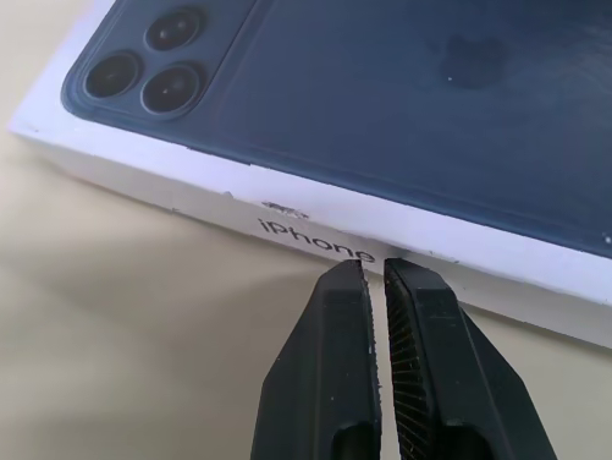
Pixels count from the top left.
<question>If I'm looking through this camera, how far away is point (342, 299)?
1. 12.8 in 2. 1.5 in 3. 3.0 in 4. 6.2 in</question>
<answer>3</answer>
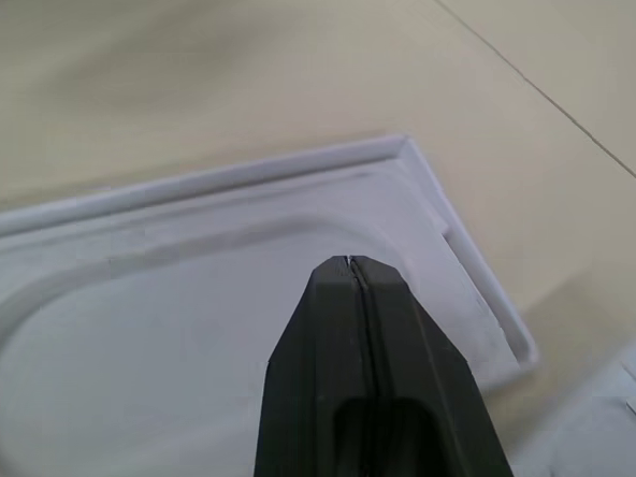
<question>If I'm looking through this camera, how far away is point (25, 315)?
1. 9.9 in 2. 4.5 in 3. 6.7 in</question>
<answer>2</answer>
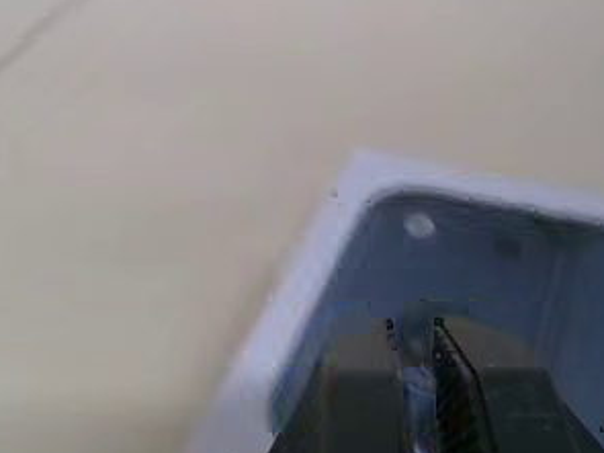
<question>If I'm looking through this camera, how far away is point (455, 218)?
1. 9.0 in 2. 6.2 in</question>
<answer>2</answer>
